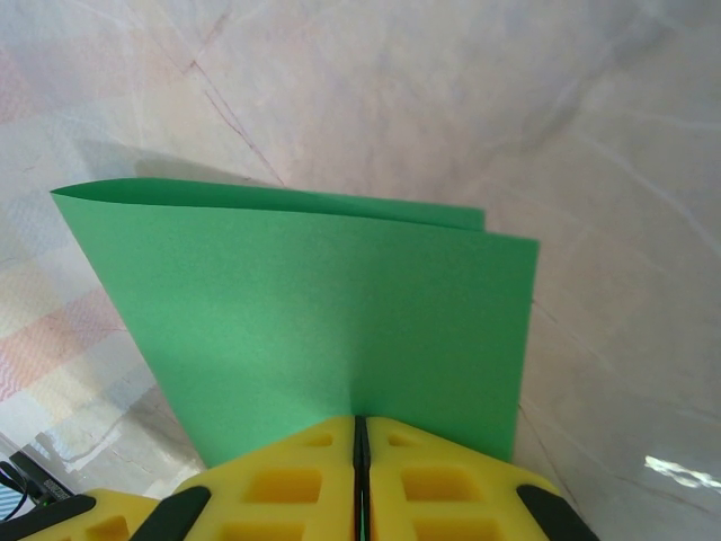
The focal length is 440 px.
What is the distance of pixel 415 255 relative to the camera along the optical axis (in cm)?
6.4

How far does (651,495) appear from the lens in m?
0.064

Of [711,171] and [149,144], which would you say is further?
[149,144]

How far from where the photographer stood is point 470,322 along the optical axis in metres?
0.065

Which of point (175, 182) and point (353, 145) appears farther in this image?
point (175, 182)

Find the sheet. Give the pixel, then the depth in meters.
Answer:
(317,317), 0.081 meters

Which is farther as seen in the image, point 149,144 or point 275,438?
point 275,438

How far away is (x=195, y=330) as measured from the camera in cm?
10.5

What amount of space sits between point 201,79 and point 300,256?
0.106 feet

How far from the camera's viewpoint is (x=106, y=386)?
0.181 meters

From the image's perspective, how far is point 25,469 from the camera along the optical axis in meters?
0.443

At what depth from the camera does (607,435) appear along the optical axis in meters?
0.063

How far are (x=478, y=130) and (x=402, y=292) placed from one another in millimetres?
27

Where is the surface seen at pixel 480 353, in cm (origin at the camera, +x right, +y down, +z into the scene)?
(1.9, 1.2, 6.7)

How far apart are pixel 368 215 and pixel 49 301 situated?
157 mm

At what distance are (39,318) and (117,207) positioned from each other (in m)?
0.126

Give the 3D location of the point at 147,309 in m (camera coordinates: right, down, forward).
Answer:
(-0.053, 0.009, 0.111)

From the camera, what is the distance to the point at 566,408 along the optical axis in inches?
2.52
